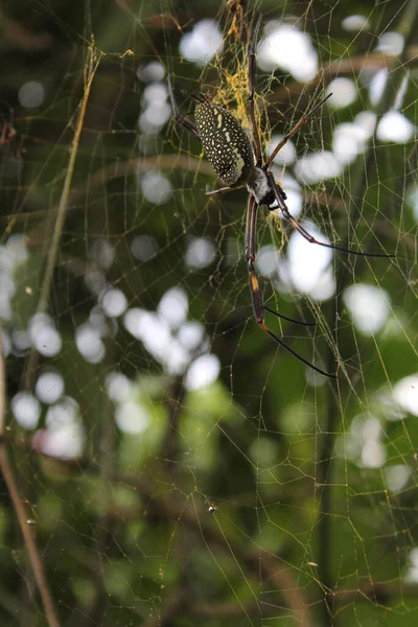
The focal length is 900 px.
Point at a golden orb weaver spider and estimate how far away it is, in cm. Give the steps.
Pixel: (249, 176)
Opposite edges: (258, 19), (321, 373)
Size in pixels = √((321 − 258)² + (373 − 19)²) = 360 px
Physical size ≈ 10.5 cm
Depth = focal length × physical size ÷ size in pixels = 900 × 10.5 ÷ 360 = 26.2 cm
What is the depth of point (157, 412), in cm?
36.0
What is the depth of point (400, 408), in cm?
28.2
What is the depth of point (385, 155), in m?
0.271
